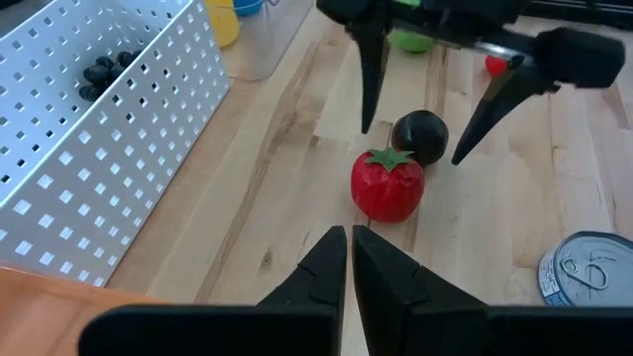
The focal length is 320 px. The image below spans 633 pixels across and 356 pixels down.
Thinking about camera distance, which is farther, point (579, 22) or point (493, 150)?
point (579, 22)

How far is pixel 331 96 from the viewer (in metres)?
0.408

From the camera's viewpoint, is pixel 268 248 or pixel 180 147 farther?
pixel 180 147

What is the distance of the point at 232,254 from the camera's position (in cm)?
29.7

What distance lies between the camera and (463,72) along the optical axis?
426mm

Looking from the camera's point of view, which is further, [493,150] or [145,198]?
[493,150]

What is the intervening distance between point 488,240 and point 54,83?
1.525ft

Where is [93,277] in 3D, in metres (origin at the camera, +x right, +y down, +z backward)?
(-0.189, 0.081, -0.265)

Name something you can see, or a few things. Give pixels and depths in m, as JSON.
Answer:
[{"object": "dark round fruit", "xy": [420, 135], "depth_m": 0.312}]

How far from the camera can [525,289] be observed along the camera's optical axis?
0.272 meters

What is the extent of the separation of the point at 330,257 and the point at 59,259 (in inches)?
9.79

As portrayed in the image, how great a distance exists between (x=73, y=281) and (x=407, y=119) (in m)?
0.319

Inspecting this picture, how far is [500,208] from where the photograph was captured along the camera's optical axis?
316 mm

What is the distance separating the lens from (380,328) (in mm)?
74

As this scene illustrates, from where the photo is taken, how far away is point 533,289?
0.893ft

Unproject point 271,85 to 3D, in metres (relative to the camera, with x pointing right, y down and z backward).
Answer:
(-0.063, -0.125, -0.421)

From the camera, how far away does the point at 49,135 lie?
0.343m

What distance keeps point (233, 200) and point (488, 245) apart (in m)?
0.249
